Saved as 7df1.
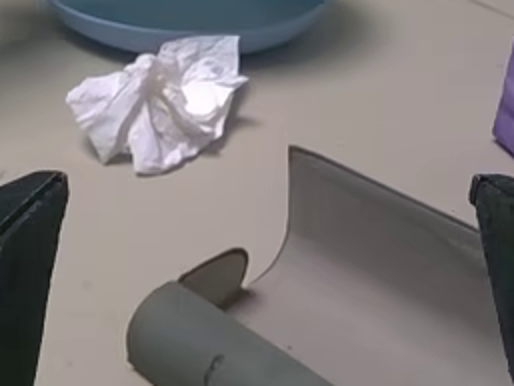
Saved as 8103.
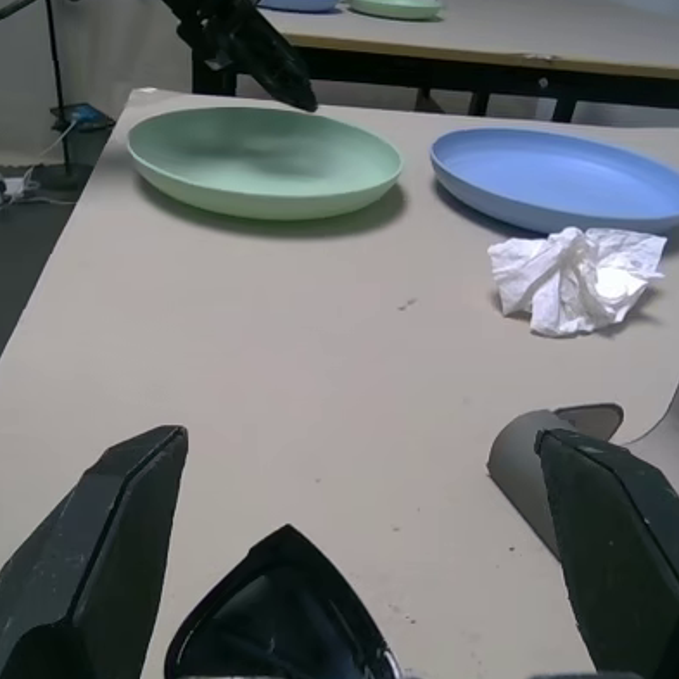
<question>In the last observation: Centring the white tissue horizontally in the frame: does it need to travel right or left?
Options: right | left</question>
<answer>left</answer>
